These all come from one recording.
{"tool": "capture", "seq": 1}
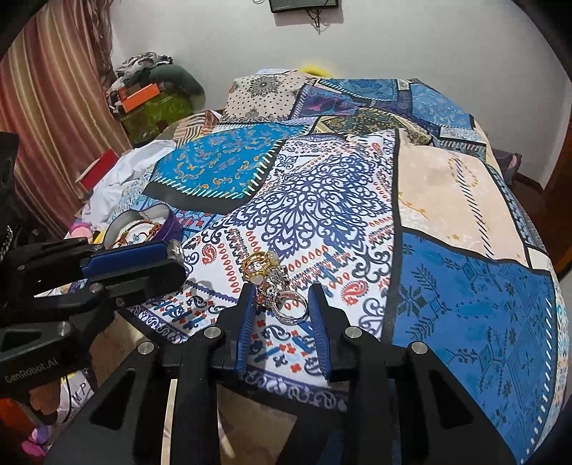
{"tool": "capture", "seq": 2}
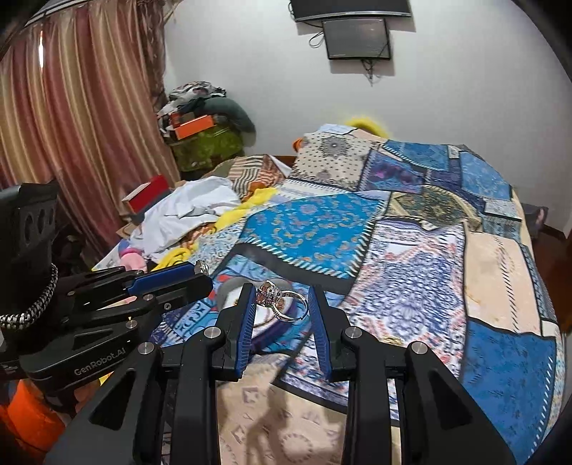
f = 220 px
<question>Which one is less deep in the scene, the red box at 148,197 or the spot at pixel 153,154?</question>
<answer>red box at 148,197</answer>
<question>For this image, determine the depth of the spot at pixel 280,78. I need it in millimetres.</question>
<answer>1301</answer>
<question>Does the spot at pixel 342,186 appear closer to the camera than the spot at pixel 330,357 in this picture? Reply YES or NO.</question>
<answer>NO</answer>
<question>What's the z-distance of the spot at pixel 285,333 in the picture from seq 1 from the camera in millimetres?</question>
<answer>112</answer>
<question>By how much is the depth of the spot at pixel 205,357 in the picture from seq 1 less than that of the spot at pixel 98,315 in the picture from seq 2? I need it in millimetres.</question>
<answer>24</answer>
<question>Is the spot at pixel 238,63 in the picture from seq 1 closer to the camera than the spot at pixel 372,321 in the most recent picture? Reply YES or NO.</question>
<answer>NO</answer>
